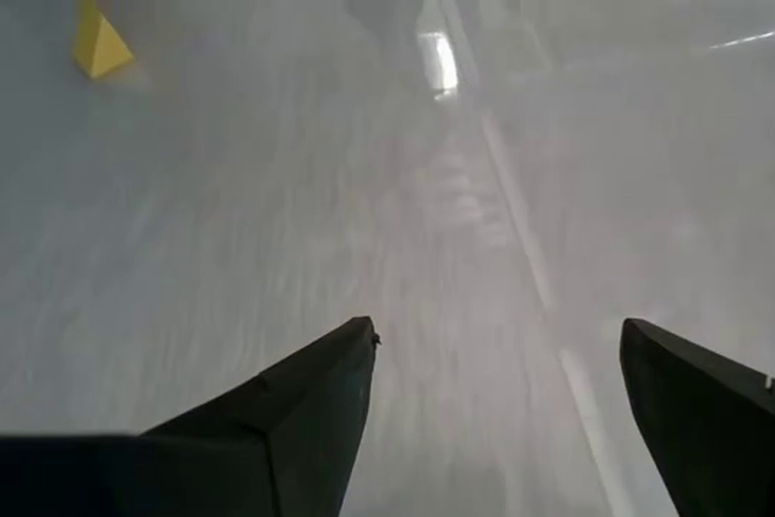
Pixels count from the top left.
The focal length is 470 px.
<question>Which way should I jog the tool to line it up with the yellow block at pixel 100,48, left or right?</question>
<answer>left</answer>
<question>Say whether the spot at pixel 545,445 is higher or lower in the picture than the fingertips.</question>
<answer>lower</answer>
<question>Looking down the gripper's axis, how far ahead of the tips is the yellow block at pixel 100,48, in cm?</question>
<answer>22.7 cm</answer>
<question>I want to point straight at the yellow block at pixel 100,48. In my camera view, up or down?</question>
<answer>up</answer>
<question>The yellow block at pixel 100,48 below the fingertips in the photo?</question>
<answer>no</answer>
